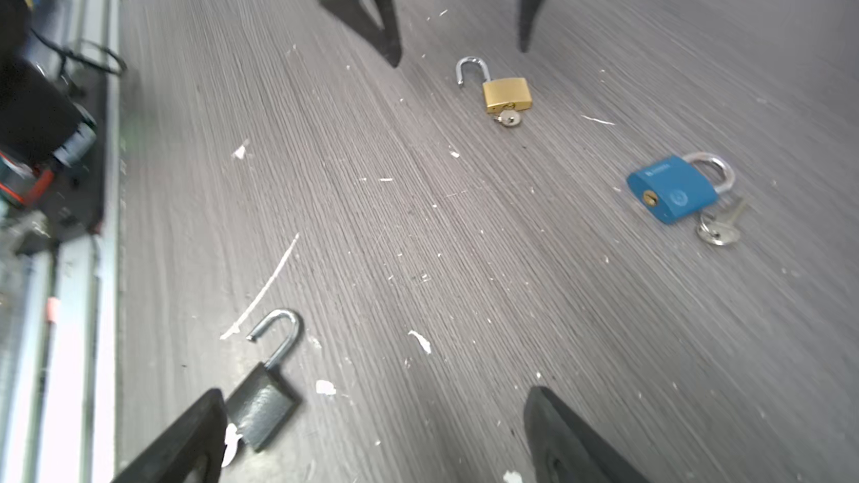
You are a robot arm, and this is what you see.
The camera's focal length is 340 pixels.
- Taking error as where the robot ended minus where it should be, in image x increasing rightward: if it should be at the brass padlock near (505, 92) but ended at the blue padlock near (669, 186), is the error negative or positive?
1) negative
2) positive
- 2
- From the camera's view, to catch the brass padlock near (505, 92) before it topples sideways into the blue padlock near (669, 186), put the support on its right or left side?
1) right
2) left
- 1
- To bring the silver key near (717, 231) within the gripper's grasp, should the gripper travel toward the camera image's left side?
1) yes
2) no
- 2
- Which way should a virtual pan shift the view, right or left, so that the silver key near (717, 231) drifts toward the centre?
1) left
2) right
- 2
